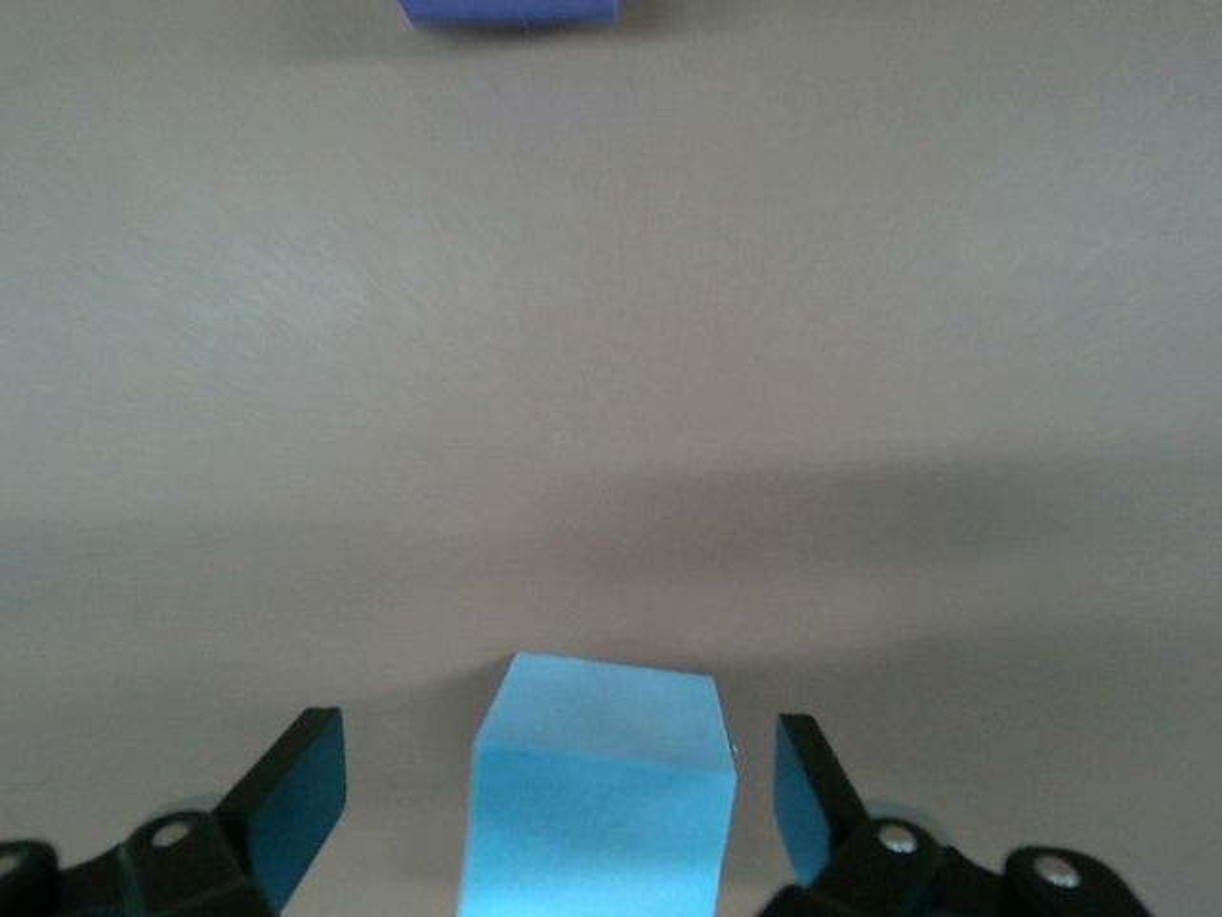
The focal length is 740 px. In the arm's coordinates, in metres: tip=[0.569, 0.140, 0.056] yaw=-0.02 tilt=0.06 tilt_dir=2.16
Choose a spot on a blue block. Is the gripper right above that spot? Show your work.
Blue block: at (602, 784)
Where the gripper would land: (568, 724)
Offset right in the picture ≈ 0.007 m
Offset up in the picture ≈ -0.009 m
Picture right, in the arm's axes = (cos(yaw), sin(yaw)) = (cos(-0.02), sin(-0.02)) = (1.000, -0.020)
Picture up, in the arm's axes = (-sin(yaw), cos(yaw)) = (0.020, 1.000)
Move = offset right × picture right + offset up × picture up = 0.007 × (1.000, -0.020) + (-0.009) × (0.020, 1.000) = (0.007, -0.009) m
Goal = tip + move = (0.569, 0.140) + (0.007, -0.009) = (0.576, 0.131) m
Length of the move = √(0.007² + (-0.009)²) = 0.011 m
Lined up (within 0.02 m)? 0.011 < 0.02, so yes
